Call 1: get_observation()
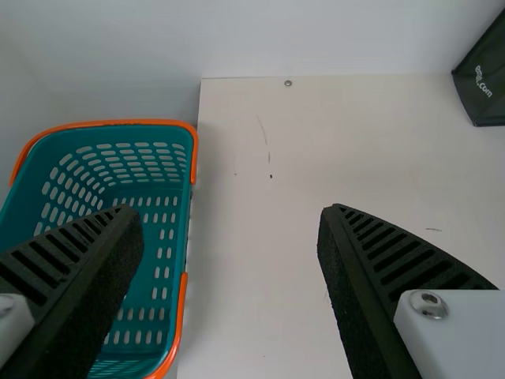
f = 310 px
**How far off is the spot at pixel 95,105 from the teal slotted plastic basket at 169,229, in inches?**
12.6in.

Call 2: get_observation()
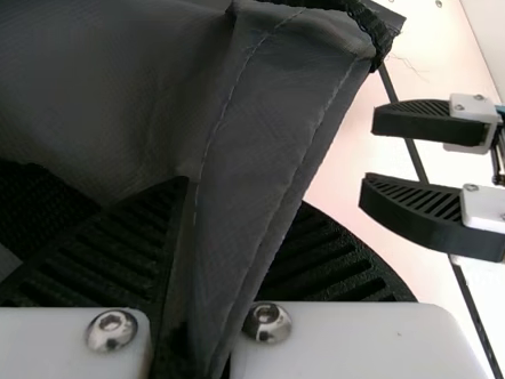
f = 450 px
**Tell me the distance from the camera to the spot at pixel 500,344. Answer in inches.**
22.5in.

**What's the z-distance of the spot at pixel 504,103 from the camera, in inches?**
29.9in.

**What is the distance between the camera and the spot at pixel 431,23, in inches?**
27.0in.

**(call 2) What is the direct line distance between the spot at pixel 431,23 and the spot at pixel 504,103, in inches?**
8.0in.

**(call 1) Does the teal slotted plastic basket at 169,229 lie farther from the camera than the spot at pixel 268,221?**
Yep.

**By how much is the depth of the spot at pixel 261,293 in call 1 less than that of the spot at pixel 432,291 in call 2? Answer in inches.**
4.1in.

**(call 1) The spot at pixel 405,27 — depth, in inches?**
20.4in.

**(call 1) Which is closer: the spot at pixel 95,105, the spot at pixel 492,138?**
The spot at pixel 492,138.

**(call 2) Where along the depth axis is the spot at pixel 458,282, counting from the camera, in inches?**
21.9in.

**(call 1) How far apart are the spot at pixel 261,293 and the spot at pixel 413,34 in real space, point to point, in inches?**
19.7in.

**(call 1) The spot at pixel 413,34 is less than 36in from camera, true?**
Yep.

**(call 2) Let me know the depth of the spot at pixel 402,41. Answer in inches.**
24.5in.

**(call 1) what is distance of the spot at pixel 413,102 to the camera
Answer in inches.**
22.4in.

